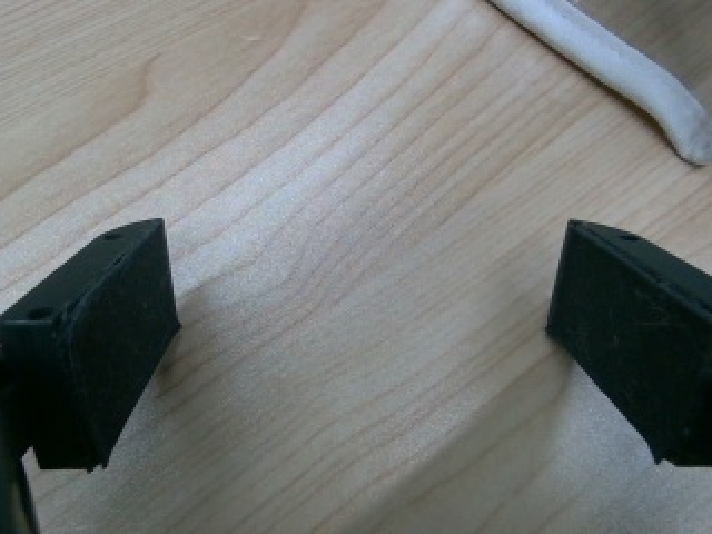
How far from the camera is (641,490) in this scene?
9.3 centimetres

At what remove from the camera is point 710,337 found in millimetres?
63

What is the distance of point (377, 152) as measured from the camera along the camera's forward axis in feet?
0.394

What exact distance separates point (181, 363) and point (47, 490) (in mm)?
33

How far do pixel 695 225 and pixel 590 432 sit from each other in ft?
0.192

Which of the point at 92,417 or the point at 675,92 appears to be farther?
the point at 675,92

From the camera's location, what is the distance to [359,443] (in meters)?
0.093

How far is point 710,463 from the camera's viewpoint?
69 mm

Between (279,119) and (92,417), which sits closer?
(92,417)

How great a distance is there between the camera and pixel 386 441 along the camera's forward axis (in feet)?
0.308

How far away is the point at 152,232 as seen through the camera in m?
0.083

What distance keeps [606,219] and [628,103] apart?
1.51 inches

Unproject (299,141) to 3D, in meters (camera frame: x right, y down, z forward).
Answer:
(-0.014, -0.032, 0.120)

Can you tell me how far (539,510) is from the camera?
0.298 ft

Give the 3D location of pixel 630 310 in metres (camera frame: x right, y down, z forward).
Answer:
(0.042, 0.007, 0.076)

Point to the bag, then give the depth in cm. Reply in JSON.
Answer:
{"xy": [641, 85], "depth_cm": 13.0}

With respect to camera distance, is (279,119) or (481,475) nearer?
(481,475)

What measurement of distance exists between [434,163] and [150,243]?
0.231 ft
